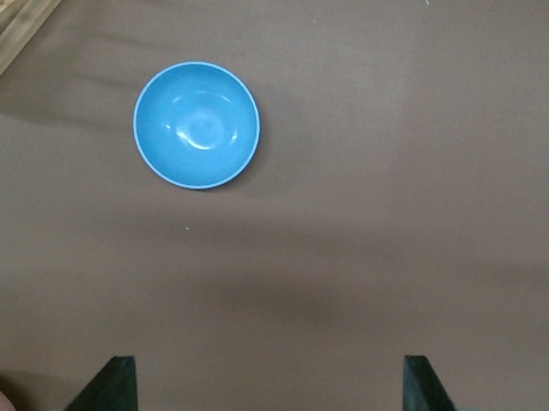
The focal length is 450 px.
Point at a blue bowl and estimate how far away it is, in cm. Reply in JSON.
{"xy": [198, 126], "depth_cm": 51.9}
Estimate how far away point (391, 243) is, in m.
0.55
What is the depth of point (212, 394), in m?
0.57
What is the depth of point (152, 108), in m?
0.49
